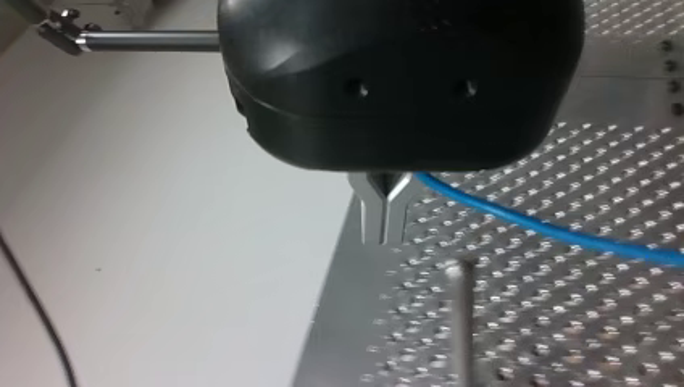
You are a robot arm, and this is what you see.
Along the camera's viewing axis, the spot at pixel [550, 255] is 0.35 metres out.
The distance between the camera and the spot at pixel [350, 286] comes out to 0.37 metres.
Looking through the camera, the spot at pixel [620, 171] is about 0.38 metres away.
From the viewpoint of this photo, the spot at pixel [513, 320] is 0.33 metres away.
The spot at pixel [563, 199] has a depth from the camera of 0.38 metres.
